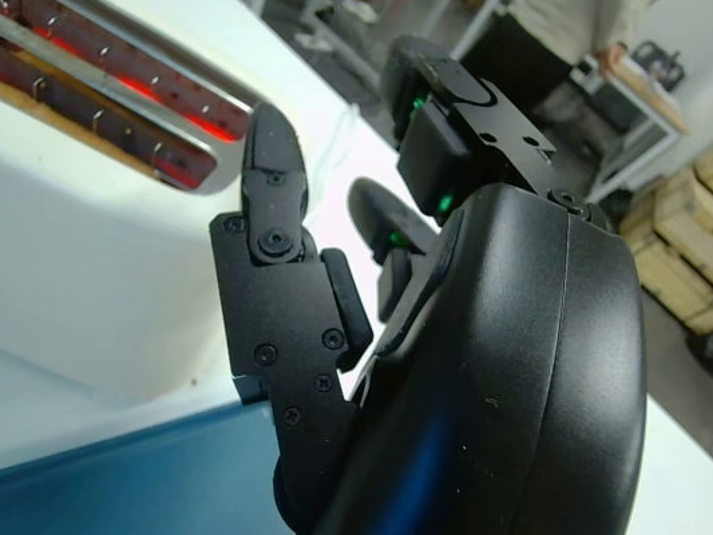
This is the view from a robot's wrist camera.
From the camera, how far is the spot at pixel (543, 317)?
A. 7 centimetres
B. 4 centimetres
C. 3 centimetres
A. 7 centimetres
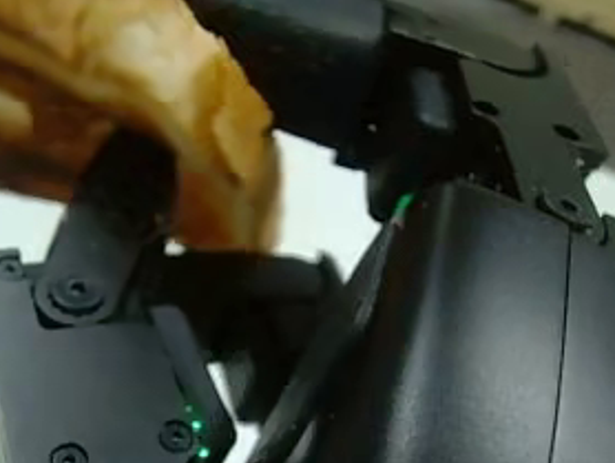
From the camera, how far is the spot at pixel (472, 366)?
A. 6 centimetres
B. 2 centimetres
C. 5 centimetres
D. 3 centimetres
A. 6 centimetres
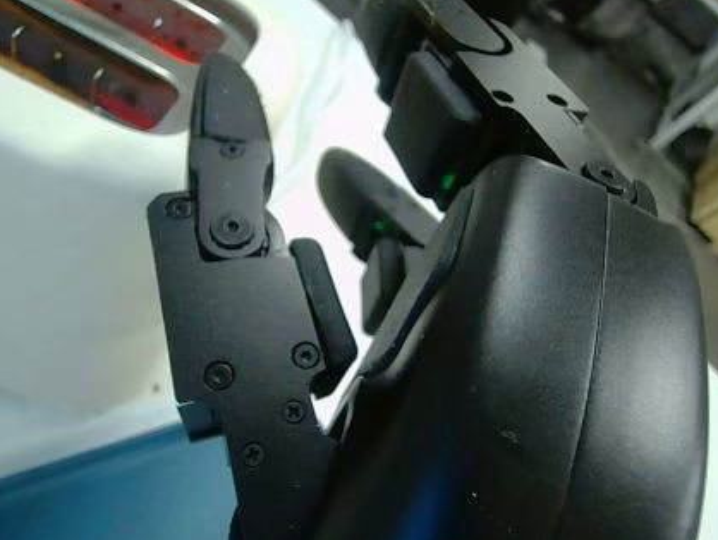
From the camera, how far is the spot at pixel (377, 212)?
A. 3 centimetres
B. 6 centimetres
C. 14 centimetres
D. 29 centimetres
C. 14 centimetres
